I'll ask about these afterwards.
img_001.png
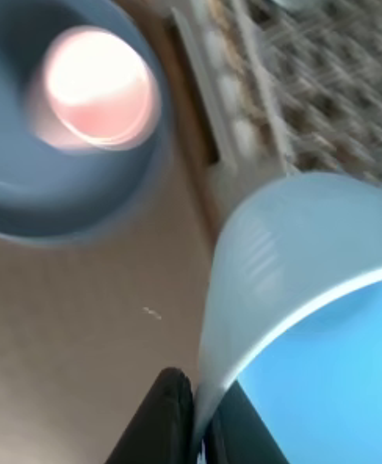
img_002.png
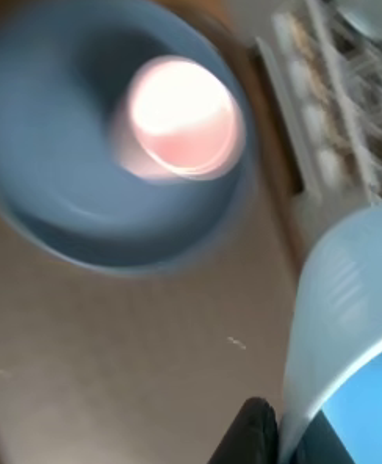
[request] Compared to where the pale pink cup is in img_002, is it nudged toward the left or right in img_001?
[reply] left
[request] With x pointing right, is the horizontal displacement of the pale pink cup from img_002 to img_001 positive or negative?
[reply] negative
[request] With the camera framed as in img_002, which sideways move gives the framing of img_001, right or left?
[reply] right
